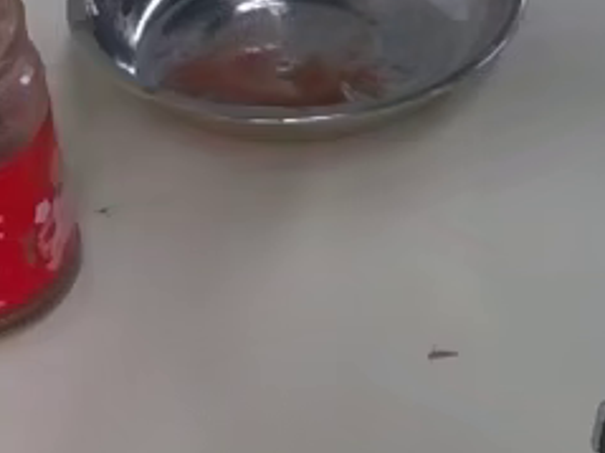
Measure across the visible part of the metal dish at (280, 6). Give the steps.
Real span ≈ 13.5 cm
Opposite edges: (69, 6), (522, 6)
Span in pixels = 522 - 69 = 453 px
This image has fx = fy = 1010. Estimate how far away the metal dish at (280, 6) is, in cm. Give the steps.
Distance from the camera = focal length × real span / span in pixels = 1010 × 13.5 / 453 = 30.1 cm
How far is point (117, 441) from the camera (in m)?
0.224
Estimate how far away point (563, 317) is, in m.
0.235
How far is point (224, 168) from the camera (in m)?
0.283
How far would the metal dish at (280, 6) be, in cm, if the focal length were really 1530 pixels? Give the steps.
Distance from the camera = focal length × real span / span in pixels = 1530 × 13.5 / 453 = 45.6 cm
